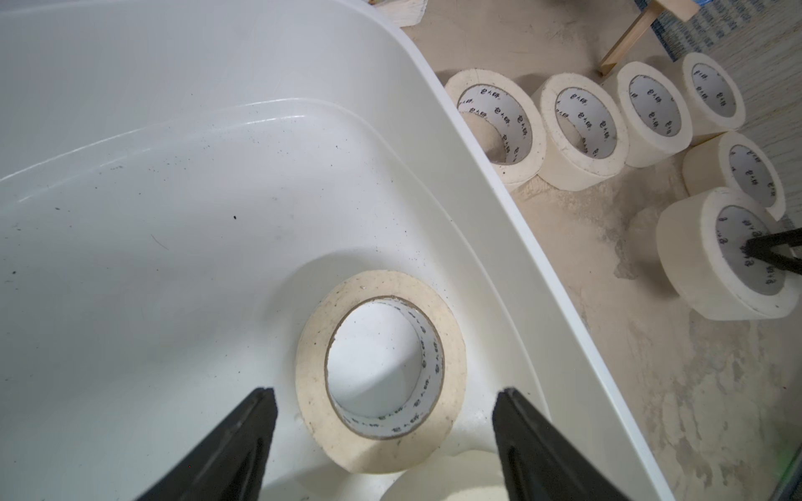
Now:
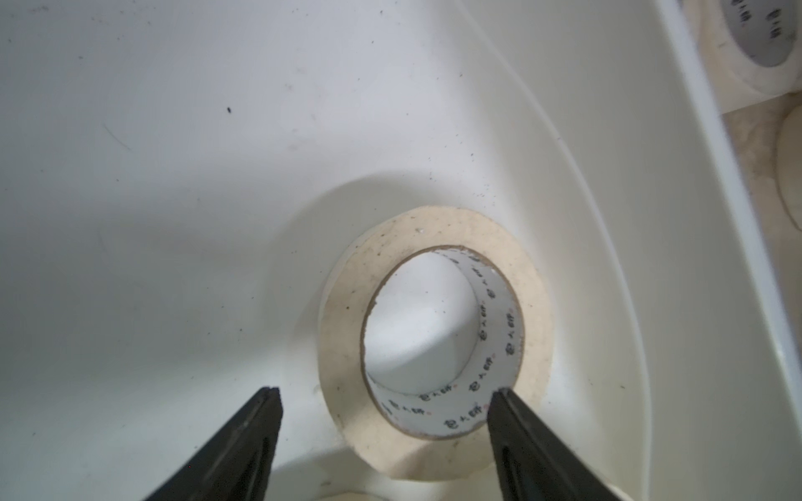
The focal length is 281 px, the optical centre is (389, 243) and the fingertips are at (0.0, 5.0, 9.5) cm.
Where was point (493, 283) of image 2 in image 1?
[421, 321]
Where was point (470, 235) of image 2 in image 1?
[398, 288]
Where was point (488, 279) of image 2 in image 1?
[418, 318]
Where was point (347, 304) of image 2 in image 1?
[315, 341]
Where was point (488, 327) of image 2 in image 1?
[426, 356]
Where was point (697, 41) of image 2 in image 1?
[546, 150]
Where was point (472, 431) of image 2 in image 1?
[411, 432]
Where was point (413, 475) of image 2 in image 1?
[367, 468]
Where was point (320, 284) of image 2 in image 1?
[298, 333]
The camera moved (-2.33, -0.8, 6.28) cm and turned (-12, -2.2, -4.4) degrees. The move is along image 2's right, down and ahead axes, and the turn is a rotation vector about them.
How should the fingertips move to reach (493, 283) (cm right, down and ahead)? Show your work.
Match in image 1: (421, 321)
Lens distortion: small
Without the rotation = (421, 321) rotated by (12, 2.2, 4.4) degrees = (427, 263)
Disparity in x = 427 - 493 = -66 px
Pixels from centre = 427 - 389 = 38 px
Depth = (focal length * move right - pixels from centre * move ahead) / disparity = (281 * (-2.33) - 38 * 6.28) / (-66) = (-654.73 - 238.64) / (-66) = -893.37 / (-66) = 13.5 cm
Right of the camera = (x - centre x) * depth / focal length = (493 - 389) * 13.5 / 281 = 5.0 cm
Down from the camera = (y - centre y) * depth / focal length = (283 - 243) * 13.5 / 281 = 1.9 cm
Offset = (right, down, depth) - fingertips = (5.0, 1.9, 13.5) - (0.0, 5.0, 9.5) = (5.0, -3.1, 4.0) cm
Between the fingers? no
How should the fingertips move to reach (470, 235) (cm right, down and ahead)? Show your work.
Match in image 1: (398, 288)
Lens distortion: small
Without the rotation = (398, 288) rotated by (12, 2.2, 4.4) degrees = (407, 230)
Disparity in x = 407 - 470 = -63 px
Pixels from centre = 407 - 389 = 18 px
Depth = (focal length * move right - pixels from centre * move ahead) / disparity = (281 * (-2.33) - 18 * 6.28) / (-63) = (-654.73 - 113.04) / (-63) = -767.77 / (-63) = 12.2 cm
Right of the camera = (x - centre x) * depth / focal length = (470 - 389) * 12.2 / 281 = 3.5 cm
Down from the camera = (y - centre y) * depth / focal length = (235 - 243) * 12.2 / 281 = -0.3 cm
Offset = (right, down, depth) - fingertips = (3.5, -0.3, 12.2) - (0.0, 5.0, 9.5) = (3.5, -5.3, 2.7) cm
Between the fingers? no
